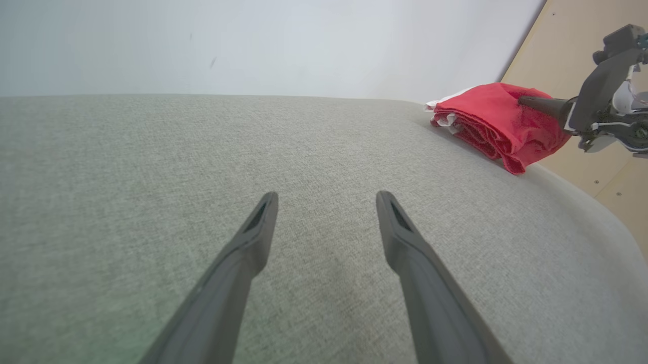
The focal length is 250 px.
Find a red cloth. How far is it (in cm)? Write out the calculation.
Location: (516, 134)
Opposite edges: (463, 93), (556, 150)
Size in pixels = sqrt((556 - 463)**2 + (150 - 93)**2) = 109 px
Actual size ~ 13.5 cm
Depth = focal length * actual size / size in pixels = 250 * 13.5 / 109 = 31.0 cm
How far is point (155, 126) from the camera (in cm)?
18.8
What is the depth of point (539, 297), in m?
0.137
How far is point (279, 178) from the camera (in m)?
0.164
